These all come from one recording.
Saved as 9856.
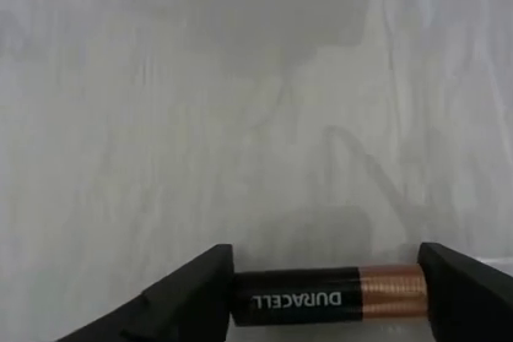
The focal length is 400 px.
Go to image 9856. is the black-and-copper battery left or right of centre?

right

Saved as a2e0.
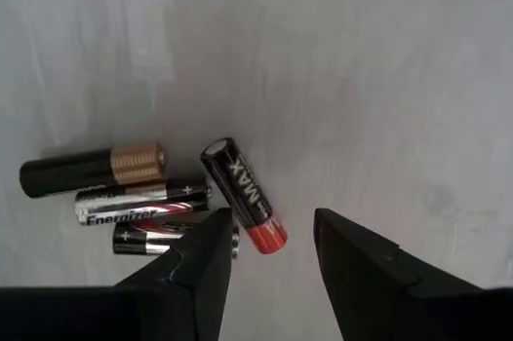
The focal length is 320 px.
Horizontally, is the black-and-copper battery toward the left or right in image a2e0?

left

